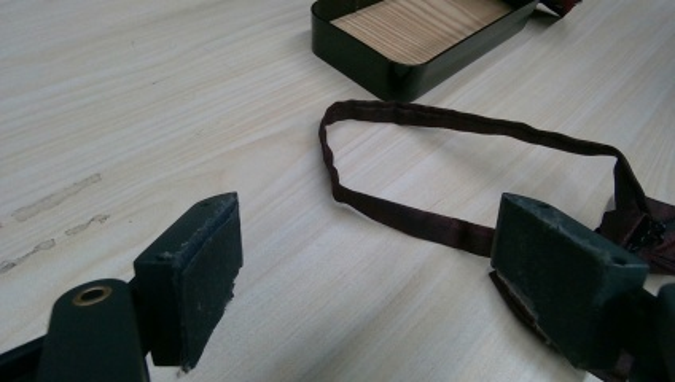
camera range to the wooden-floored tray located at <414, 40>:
27 centimetres
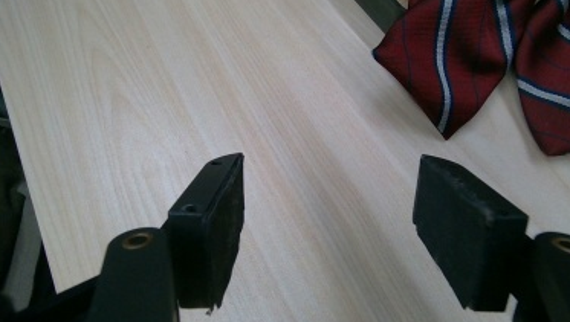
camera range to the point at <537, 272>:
6 centimetres
